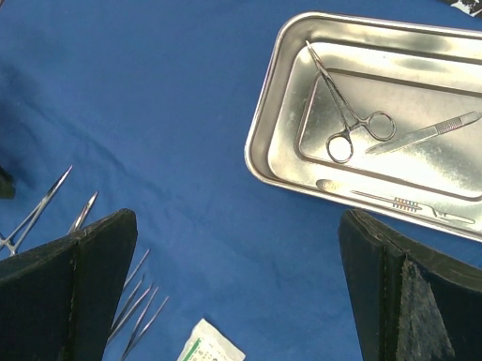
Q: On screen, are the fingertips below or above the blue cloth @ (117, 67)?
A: below
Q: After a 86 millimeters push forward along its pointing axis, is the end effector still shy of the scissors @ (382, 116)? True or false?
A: true
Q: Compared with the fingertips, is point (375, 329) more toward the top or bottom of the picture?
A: bottom
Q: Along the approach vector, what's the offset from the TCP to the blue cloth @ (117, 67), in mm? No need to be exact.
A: 295 millimeters
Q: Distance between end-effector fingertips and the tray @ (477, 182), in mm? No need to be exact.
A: 252 millimeters
